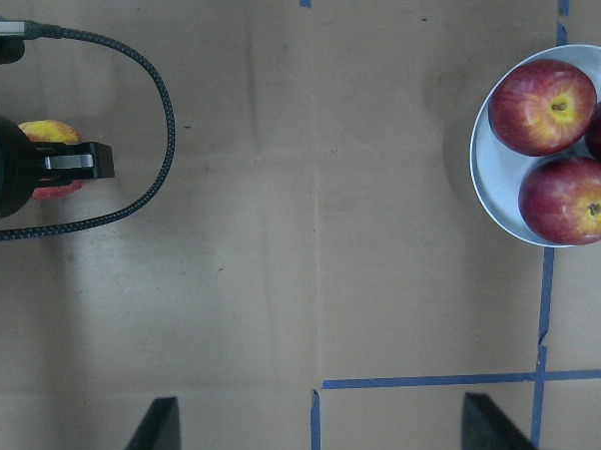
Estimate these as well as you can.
In this camera frame, the fingers aim at the plate at pixel (499, 169) once they move up.
With the gripper as reference, the plate at pixel (499, 169) sits to the right.
The gripper's remaining advance to be level with the apple at pixel (542, 105) is 8.8 inches.
Relative to my fingers, the apple at pixel (542, 105) is on my right.
